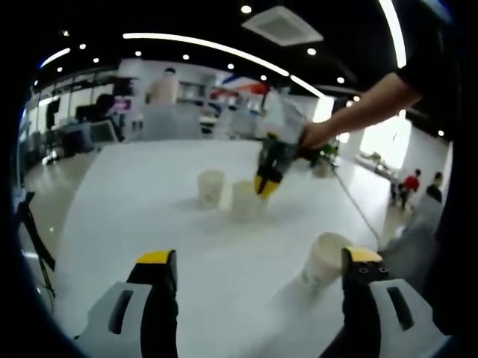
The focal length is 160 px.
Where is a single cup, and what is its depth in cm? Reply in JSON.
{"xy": [210, 187], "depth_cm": 37.9}
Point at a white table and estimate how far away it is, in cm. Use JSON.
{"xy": [150, 224], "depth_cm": 28.1}
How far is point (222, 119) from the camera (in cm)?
242.7
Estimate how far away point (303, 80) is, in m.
4.426
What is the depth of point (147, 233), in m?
0.255
